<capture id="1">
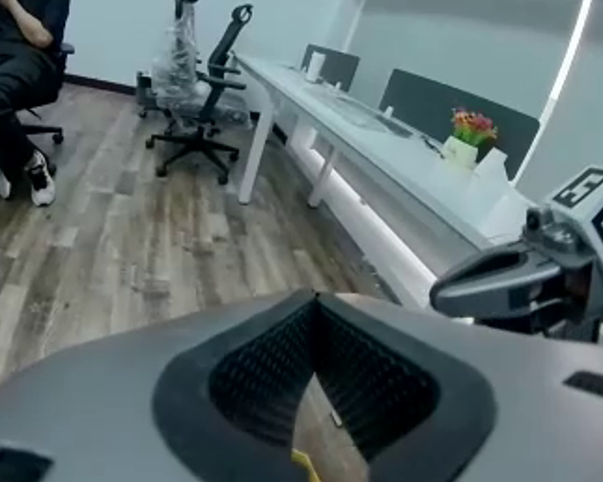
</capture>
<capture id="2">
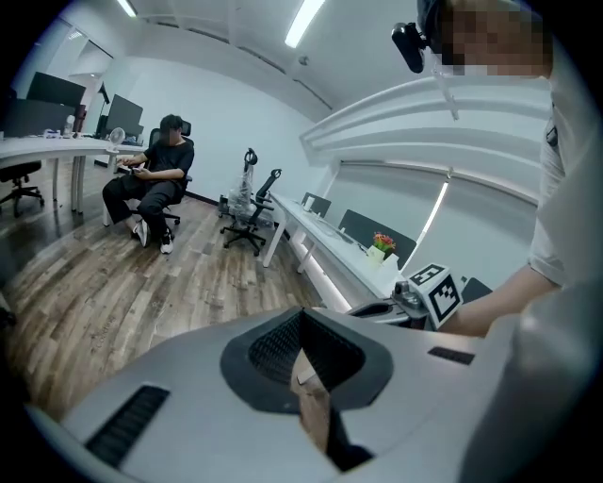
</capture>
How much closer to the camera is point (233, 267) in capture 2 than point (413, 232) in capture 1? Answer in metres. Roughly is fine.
0.3 metres
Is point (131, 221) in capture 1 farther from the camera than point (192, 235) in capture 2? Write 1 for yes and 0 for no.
0
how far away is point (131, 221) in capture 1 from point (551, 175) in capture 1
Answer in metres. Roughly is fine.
1.8 metres
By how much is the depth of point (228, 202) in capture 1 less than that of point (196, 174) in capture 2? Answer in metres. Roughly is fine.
0.6 metres
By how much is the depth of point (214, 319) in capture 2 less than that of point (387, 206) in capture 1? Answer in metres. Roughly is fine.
1.0 metres
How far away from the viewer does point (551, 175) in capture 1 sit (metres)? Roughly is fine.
0.9 metres
